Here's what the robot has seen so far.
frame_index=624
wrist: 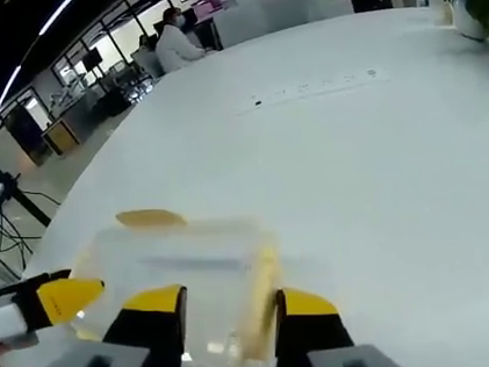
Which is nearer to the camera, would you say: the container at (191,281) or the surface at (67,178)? The container at (191,281)
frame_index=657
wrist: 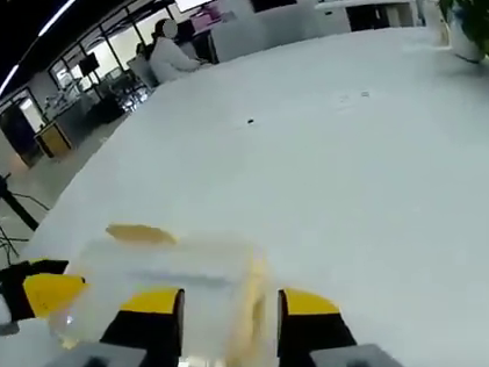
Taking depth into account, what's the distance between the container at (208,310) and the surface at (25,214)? 76.3 centimeters
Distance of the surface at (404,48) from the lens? 48.5 centimeters
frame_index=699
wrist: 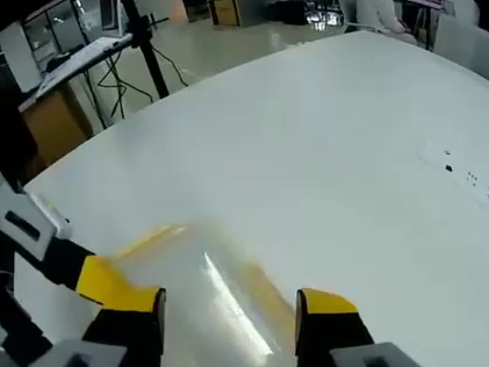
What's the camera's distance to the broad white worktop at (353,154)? 28.5 centimeters
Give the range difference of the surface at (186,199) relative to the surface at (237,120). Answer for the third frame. -9.7 centimeters
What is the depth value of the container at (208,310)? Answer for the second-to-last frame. 18.4 centimeters
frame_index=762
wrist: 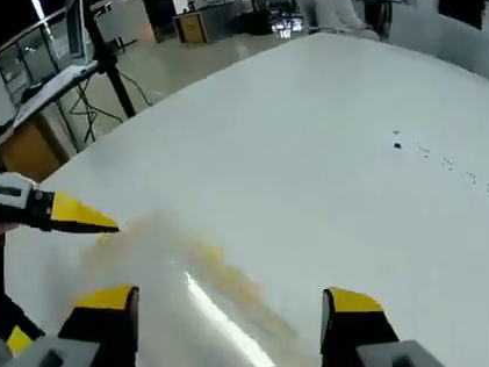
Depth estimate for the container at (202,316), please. 18.6 centimeters
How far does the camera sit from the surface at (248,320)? 17.9 centimeters
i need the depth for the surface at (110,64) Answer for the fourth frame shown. 59.6 centimeters
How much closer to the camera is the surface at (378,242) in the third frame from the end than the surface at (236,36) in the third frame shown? 281.8 centimeters
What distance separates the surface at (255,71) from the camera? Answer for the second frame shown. 66.8 centimeters
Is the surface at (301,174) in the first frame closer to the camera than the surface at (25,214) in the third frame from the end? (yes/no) Yes
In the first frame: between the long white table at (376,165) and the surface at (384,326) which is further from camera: The long white table at (376,165)
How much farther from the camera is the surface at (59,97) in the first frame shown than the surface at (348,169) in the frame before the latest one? 305.0 centimeters
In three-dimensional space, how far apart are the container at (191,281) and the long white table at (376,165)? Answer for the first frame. 21.1 centimeters
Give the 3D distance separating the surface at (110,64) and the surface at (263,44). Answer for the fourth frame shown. 287.7 centimeters
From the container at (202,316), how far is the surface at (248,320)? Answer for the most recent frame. 3.9 centimeters
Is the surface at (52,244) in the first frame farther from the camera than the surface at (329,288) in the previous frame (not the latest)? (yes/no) Yes
